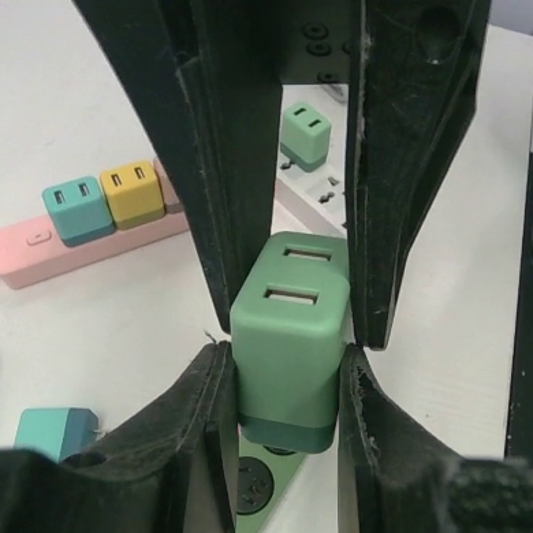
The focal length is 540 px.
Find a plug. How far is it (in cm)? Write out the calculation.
Position in the image: (131, 186)
Edge pixels: (124, 166), (143, 223)
Size in pixels = √((143 − 124)² + (223 − 166)²) = 60 px
True size ≈ 4.8 cm
Depth = focal length × true size ÷ size in pixels = 540 × 4.8 ÷ 60 = 43.2 cm
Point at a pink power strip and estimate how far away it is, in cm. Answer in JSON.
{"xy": [28, 252], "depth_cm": 41.8}
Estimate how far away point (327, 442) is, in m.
0.080
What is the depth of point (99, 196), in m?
0.396
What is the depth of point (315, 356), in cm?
11.9
